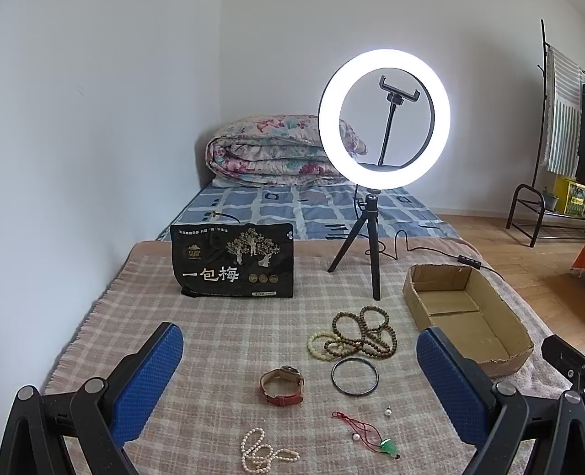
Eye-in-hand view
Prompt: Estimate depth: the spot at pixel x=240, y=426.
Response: 295 mm

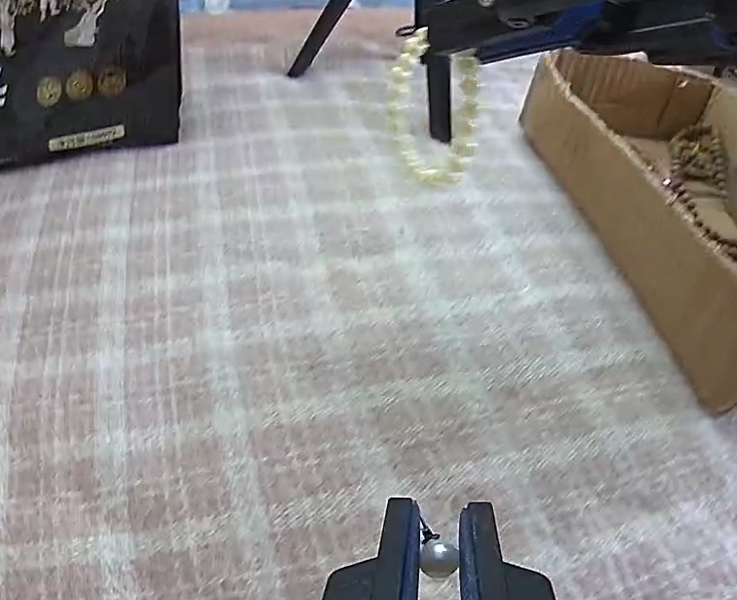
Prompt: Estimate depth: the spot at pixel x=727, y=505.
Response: 200 mm

